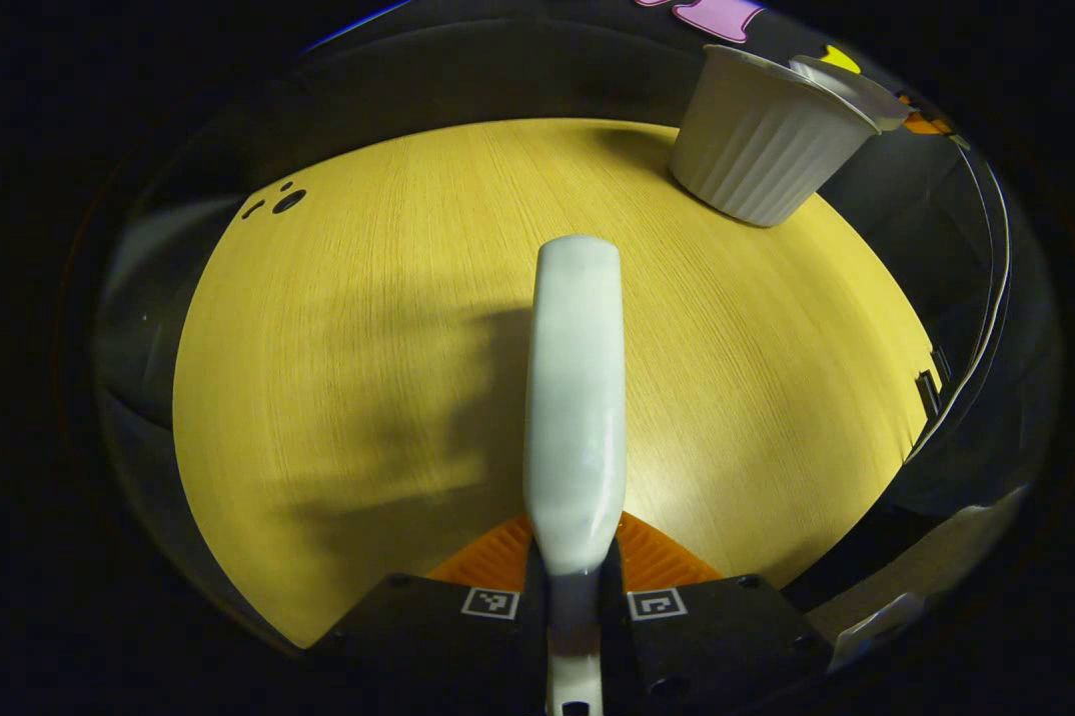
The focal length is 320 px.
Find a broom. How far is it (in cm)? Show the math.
Pixel: (576, 400)
Edge pixels: (524, 477), (626, 477)
Apparent span = 626 - 524 = 102 px
Actual span ≈ 3.3 cm
Distance = focal length · actual span / apparent span = 320 · 3.3 / 102 = 10.4 cm
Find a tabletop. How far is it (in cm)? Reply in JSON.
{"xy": [350, 300], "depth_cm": 17.5}
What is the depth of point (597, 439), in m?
0.097
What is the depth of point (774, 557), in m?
0.152
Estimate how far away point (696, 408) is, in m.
0.180
